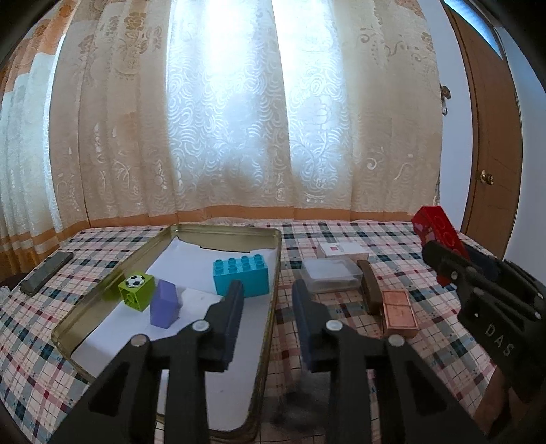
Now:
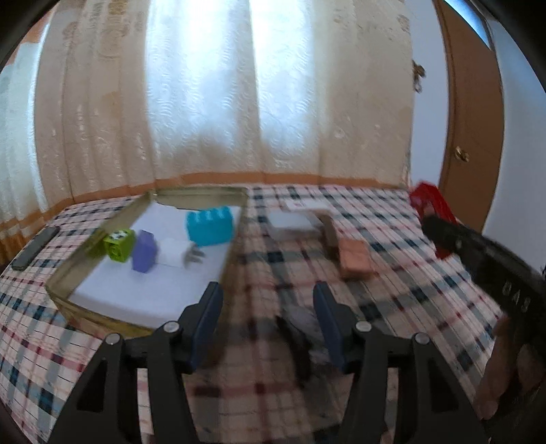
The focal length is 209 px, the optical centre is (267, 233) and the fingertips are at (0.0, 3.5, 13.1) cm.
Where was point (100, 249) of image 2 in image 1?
[114, 293]
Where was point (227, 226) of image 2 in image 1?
[261, 280]
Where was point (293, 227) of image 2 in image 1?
[332, 278]
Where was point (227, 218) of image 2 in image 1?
[260, 270]
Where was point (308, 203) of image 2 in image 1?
[345, 246]
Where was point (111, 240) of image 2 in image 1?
[127, 287]
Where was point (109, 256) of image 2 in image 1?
[124, 301]
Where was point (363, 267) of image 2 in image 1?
[407, 324]
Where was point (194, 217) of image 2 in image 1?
[223, 268]
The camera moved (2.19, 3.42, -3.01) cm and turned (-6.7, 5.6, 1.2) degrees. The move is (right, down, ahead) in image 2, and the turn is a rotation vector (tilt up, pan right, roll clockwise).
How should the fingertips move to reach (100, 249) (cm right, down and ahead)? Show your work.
Same point in image 1: (114, 293)
Lens distortion: too large to triangulate
Depth by eye: about 22.2 cm
Right of the camera: about -23.2 cm
Down from the camera: about 2.2 cm
Offset = (right, down, depth) - fingertips = (-23.2, 2.2, 22.2) - (0.0, 3.5, 13.1) = (-23.2, -1.3, 9.1) cm
Would closing now pinch that exact spot? no
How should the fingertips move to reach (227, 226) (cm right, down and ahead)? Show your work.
Same point in image 1: (261, 280)
Lens distortion: small
Corrected for the turn = (261, 280) rotated by (6.7, -5.6, -1.2) degrees = (241, 255)
Disparity in y = 255 - 226 = 29 px
Pixels from centre = 255 - 233 = 22 px
Depth = (focal length * move down - pixels from centre * move ahead) / disparity = (209 * 3.42 - 22 * (-3.01)) / 29 = (714.78 - (-66.22)) / 29 = 781 / 29 = 26.9 cm
Right of the camera = (x - centre x) * depth / focal length = (227 - 267) * 26.9 / 209 = -5.1 cm
Down from the camera = (y - centre y) * depth / focal length = (226 - 233) * 26.9 / 209 = -0.9 cm
Offset = (right, down, depth) - fingertips = (-5.1, -0.9, 26.9) - (0.0, 3.5, 13.1) = (-5.1, -4.4, 13.8) cm
Would closing now pinch that exact spot? no
